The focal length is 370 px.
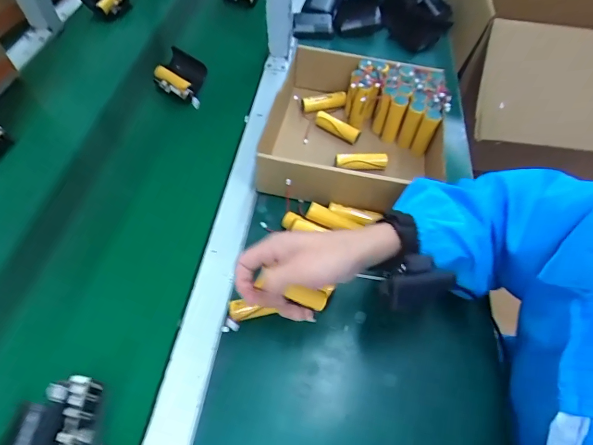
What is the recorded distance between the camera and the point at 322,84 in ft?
1.988

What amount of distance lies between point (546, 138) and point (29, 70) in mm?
900

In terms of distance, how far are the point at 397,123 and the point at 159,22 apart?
702 mm

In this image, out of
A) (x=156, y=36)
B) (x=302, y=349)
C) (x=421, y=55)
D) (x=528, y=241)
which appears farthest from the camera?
(x=156, y=36)

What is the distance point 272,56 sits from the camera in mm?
663

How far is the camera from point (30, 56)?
2.194 ft

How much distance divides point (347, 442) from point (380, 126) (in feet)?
1.339

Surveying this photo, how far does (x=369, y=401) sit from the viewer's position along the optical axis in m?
0.367

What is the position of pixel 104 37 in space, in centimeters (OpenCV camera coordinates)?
(-39.1, -37.8, 75.0)

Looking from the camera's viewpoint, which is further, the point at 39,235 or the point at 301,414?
the point at 39,235

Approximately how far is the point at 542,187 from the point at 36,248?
3.059 ft

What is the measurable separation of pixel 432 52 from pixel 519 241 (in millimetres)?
509

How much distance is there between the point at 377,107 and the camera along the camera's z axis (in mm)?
515

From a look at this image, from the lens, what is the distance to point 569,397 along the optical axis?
22.9cm

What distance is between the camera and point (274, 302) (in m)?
0.332

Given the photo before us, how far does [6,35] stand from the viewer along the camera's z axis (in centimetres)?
70.5

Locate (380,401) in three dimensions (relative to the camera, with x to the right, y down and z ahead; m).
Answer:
(0.084, 0.179, 0.367)

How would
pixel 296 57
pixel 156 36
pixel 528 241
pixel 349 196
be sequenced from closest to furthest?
1. pixel 528 241
2. pixel 349 196
3. pixel 296 57
4. pixel 156 36

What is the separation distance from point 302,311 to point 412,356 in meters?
0.134

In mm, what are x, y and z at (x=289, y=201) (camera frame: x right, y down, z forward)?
(-10, -29, 493)

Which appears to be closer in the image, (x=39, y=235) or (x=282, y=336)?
(x=282, y=336)

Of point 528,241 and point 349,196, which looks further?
point 349,196

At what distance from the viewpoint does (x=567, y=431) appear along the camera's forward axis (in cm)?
22.6
